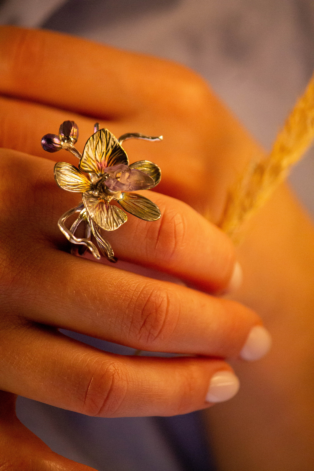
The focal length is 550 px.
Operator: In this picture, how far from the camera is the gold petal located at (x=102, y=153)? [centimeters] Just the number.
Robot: 16.3
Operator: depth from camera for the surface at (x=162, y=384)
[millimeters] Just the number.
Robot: 178
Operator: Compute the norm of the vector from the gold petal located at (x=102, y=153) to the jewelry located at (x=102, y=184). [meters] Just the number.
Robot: 0.010
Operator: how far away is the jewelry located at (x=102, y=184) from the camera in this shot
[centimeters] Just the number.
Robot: 16.6
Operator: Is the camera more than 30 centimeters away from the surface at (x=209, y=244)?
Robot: no
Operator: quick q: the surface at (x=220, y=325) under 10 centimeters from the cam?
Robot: no
